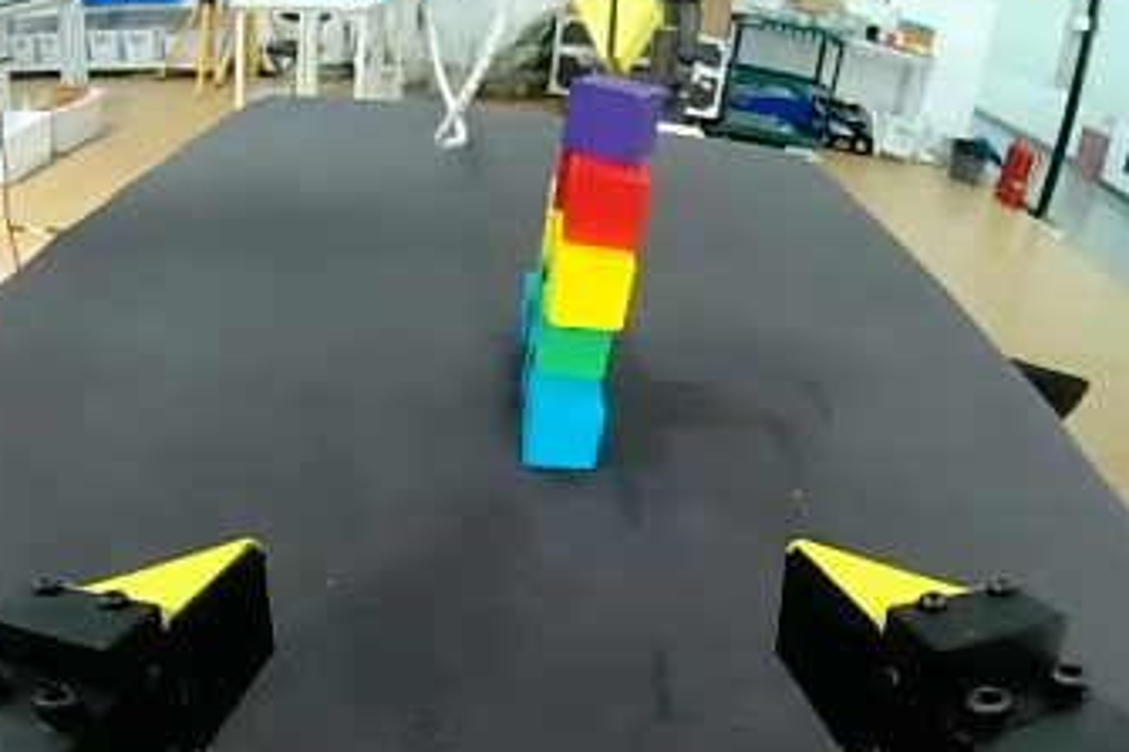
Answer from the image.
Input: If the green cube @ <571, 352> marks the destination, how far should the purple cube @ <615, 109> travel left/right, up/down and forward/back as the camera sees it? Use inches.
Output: 0.7 inches to the left; 3.7 inches down; 0.7 inches forward
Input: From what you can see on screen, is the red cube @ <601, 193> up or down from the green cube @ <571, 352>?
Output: up
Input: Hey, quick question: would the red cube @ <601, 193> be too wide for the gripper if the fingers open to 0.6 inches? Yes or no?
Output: yes
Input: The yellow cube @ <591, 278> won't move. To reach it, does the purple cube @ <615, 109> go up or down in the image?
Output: down
